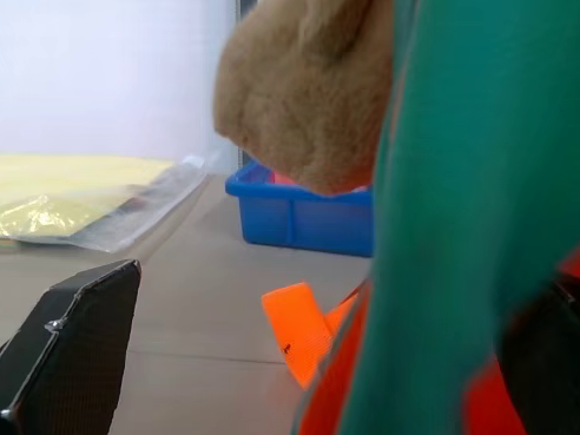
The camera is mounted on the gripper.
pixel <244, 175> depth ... 0.416 m.
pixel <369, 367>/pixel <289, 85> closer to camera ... Pixel <369, 367>.
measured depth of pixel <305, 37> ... 0.122 m.
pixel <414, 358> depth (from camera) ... 0.070 m.
